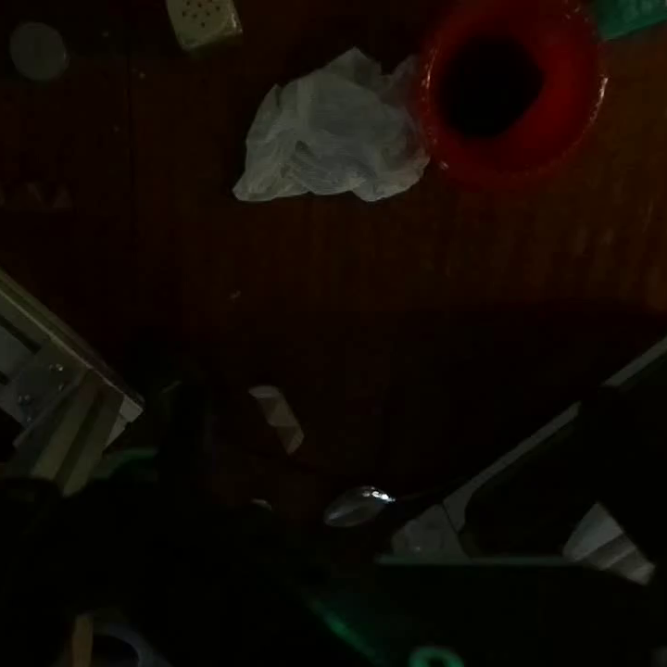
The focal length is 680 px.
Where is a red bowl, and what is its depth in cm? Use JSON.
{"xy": [501, 160], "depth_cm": 55.0}
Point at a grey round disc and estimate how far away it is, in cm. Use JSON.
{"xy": [36, 40], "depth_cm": 52.7}
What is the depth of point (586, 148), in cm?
58.2
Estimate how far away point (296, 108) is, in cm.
55.1
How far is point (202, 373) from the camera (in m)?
0.628
